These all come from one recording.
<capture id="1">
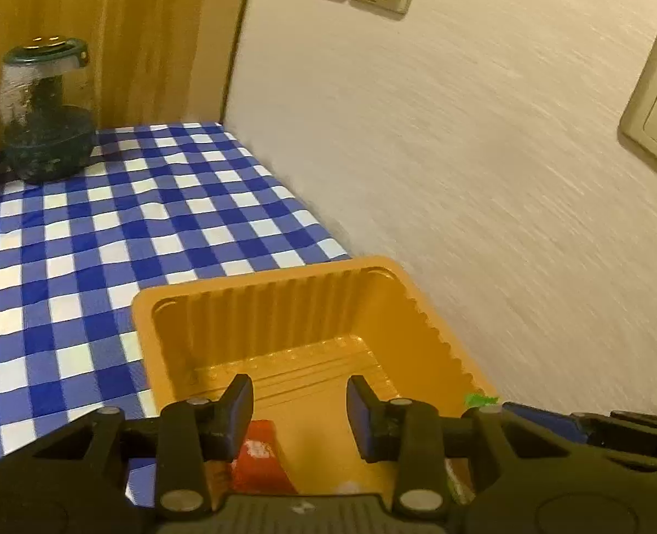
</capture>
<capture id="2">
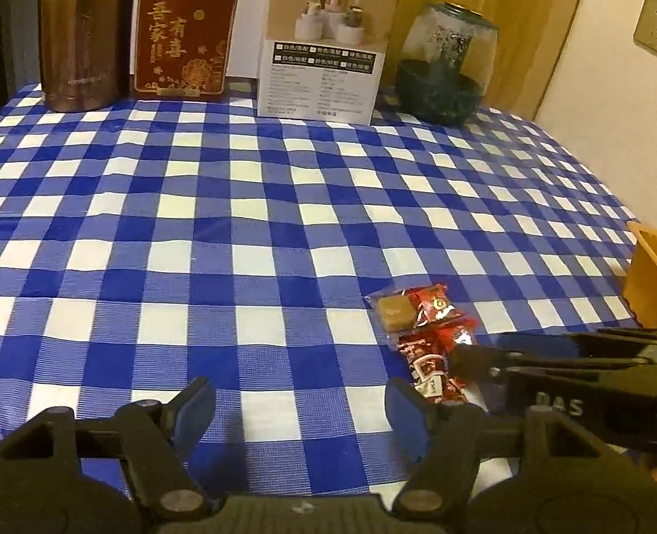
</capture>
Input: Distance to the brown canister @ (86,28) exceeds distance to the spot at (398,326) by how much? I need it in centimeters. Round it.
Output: 7 cm
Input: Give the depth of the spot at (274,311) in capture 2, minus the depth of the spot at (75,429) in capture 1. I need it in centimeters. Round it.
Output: 16 cm
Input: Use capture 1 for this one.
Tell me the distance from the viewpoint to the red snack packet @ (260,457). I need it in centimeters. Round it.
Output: 22 cm
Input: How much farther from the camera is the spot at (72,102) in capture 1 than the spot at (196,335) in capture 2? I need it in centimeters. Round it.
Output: 15 cm
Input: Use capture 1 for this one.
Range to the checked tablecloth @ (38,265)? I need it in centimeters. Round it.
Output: 31 cm
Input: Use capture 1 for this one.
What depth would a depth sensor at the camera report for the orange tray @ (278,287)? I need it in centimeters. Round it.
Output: 29 cm
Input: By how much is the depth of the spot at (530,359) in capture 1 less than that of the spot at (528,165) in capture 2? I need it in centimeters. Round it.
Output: 20 cm
